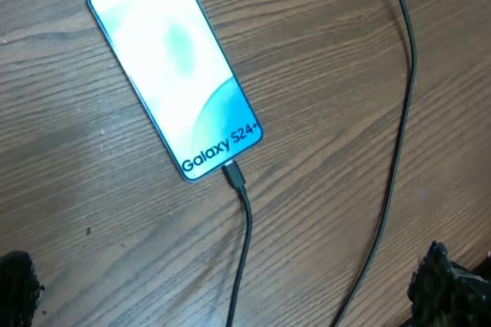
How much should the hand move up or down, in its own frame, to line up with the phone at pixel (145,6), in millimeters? Up 25 millimeters
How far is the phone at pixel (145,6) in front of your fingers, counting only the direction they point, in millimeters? 233 millimeters
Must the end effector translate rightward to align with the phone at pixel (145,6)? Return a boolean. False
